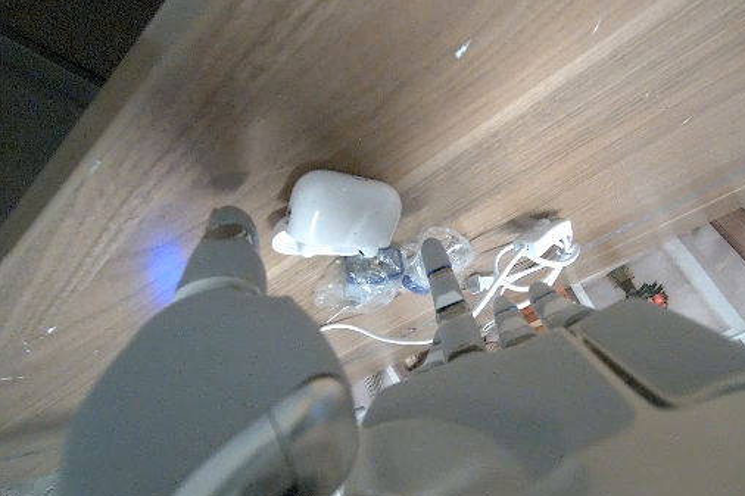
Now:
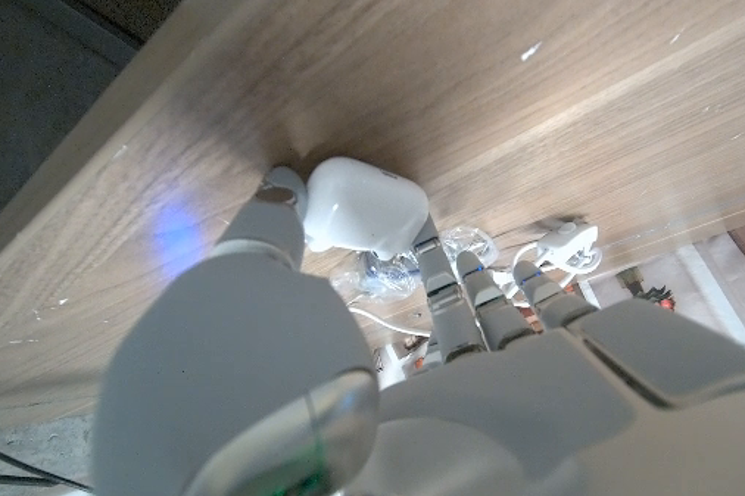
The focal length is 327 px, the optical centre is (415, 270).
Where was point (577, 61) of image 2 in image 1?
[509, 55]
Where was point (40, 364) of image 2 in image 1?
[33, 404]
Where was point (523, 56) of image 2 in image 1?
[457, 54]
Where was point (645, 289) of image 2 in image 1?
[637, 286]
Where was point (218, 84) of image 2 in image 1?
[179, 96]
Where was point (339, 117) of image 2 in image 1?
[296, 122]
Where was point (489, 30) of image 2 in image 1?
[420, 31]
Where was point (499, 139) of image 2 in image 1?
[453, 136]
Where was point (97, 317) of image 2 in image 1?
[87, 346]
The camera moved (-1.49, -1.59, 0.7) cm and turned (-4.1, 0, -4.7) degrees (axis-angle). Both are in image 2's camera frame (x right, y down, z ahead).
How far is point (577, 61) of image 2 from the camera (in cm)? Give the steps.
Match in image 1: (509, 55)
Lens distortion: small, but non-square pixels can throw off triangulation
Depth: about 12.2 cm
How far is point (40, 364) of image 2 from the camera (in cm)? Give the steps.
Match in image 1: (33, 404)
Lens distortion: small, but non-square pixels can throw off triangulation
Depth: about 28.4 cm
